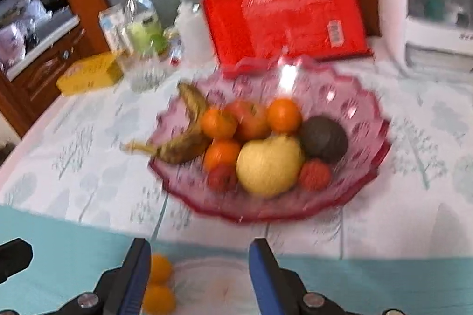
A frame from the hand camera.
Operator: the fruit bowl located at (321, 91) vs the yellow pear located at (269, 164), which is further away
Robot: fruit bowl
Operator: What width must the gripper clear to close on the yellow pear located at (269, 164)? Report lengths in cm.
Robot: 7.0
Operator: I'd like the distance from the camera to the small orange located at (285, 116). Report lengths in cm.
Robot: 30.2
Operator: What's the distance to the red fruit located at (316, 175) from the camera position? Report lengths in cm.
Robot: 26.5
